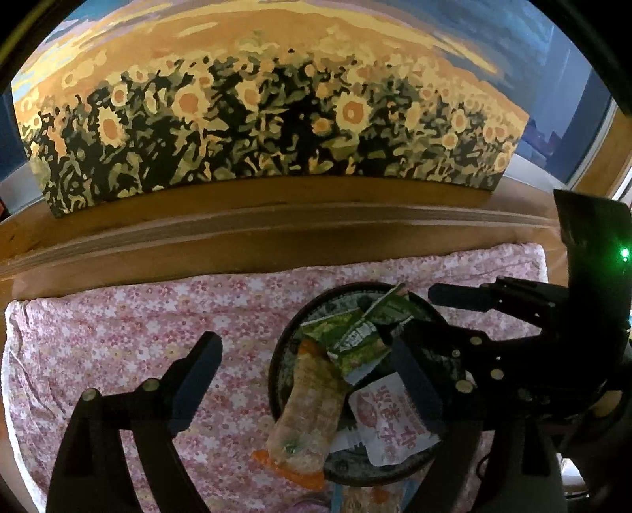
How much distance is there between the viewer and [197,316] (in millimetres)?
179

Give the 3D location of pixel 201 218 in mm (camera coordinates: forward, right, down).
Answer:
(153, -71, -35)

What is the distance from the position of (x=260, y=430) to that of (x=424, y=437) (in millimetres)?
122

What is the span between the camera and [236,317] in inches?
7.34

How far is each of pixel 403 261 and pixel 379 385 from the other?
12.3 cm

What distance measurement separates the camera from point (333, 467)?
13.3 cm

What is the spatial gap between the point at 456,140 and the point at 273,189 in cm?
17.5

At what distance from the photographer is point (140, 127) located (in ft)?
0.375

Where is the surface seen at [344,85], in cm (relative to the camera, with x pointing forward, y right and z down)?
(12.5, 2.6, -12.3)

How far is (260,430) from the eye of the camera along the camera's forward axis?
15.0 centimetres

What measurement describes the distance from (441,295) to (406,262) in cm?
6.2

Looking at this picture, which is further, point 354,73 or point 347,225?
point 347,225

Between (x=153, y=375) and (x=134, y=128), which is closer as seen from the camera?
(x=134, y=128)

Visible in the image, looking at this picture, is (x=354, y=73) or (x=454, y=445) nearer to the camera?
(x=454, y=445)

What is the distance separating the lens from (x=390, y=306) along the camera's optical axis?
18.3 centimetres

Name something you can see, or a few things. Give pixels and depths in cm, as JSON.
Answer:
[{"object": "sunflower painting", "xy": [257, 118], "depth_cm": 13.6}, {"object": "dark patterned plate", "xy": [276, 379], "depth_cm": 16.2}, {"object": "wooden ledge", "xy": [276, 236], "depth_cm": 17.0}, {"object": "pink flowered cloth", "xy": [157, 315], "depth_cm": 17.2}, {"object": "pink-and-white packet", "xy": [389, 422], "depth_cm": 13.6}, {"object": "tan-and-orange packet", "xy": [312, 406], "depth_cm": 14.0}]

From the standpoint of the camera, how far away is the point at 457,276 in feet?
0.752

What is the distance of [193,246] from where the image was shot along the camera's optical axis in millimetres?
160
